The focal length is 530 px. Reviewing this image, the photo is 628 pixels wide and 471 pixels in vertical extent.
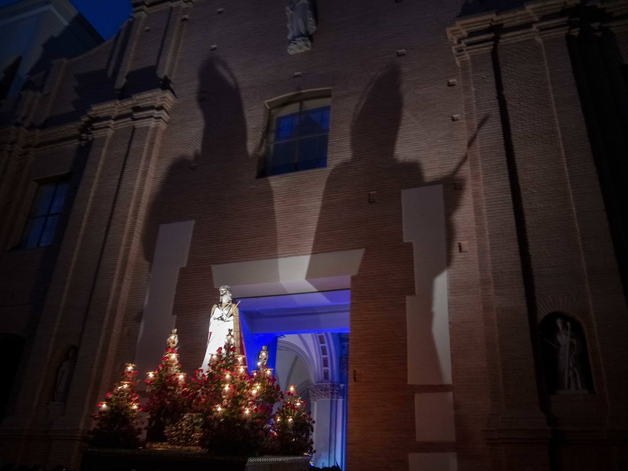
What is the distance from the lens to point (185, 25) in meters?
13.5

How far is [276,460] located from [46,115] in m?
11.8

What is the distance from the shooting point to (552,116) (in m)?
8.25

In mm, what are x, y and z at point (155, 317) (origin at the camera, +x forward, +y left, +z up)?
(9777, 2918, -1506)

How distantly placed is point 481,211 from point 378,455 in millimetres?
3871

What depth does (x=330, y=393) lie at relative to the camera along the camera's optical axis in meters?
16.8

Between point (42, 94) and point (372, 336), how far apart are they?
11633 millimetres

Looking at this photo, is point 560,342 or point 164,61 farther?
point 164,61

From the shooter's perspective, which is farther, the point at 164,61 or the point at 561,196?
the point at 164,61

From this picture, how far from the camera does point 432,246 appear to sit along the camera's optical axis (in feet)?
27.1

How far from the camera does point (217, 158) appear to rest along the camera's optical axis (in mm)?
11019

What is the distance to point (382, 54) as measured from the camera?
34.9ft

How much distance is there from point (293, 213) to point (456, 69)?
4017mm

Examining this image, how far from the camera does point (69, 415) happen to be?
912cm

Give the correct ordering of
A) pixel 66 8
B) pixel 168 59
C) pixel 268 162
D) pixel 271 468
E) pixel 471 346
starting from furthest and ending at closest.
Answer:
1. pixel 66 8
2. pixel 168 59
3. pixel 268 162
4. pixel 471 346
5. pixel 271 468

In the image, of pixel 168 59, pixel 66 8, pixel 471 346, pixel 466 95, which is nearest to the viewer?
pixel 471 346

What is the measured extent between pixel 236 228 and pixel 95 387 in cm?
373

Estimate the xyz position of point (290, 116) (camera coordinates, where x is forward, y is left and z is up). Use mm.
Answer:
(11325, 504, 2539)

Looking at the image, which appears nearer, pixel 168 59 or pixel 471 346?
pixel 471 346

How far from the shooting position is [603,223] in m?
7.16

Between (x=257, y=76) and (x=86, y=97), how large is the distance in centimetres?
511

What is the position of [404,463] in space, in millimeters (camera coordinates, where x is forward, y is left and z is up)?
(7106, -1214, -3051)

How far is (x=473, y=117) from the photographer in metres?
8.87
